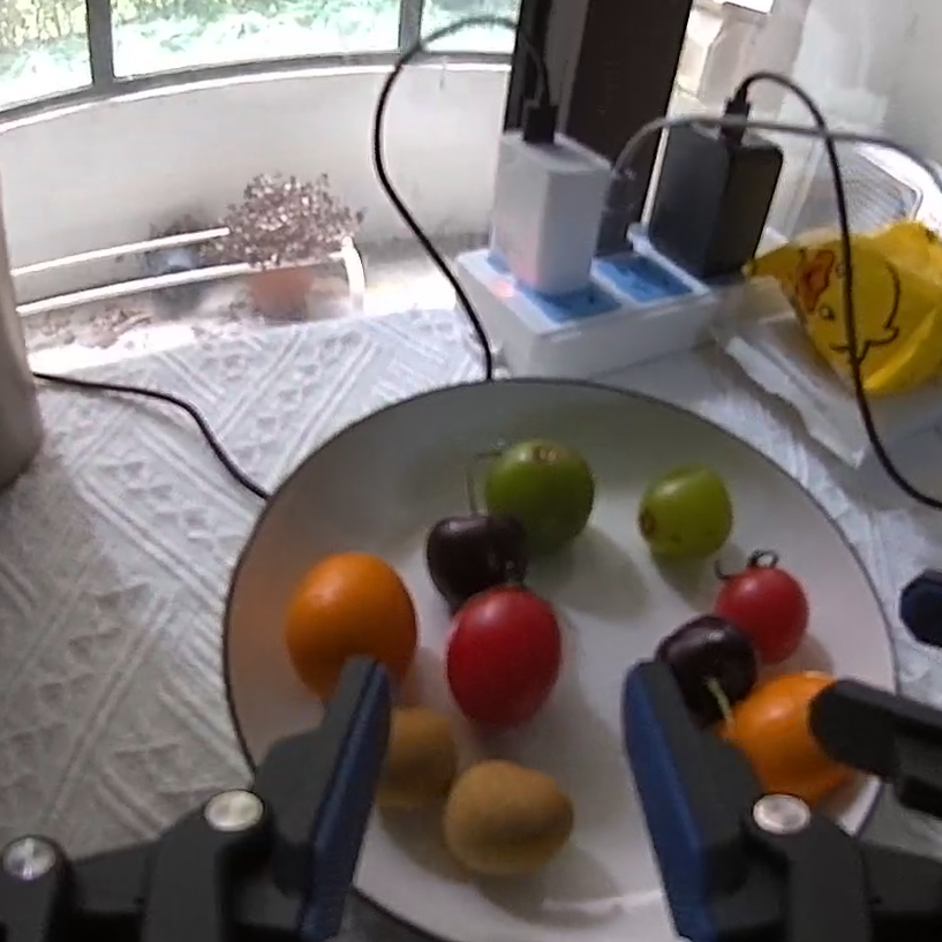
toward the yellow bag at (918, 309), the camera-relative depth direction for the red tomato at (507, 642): farther
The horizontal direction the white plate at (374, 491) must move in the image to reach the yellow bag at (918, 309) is right.
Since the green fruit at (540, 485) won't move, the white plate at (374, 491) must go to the right in the image to meet it.
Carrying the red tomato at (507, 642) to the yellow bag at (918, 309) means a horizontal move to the right in the frame.
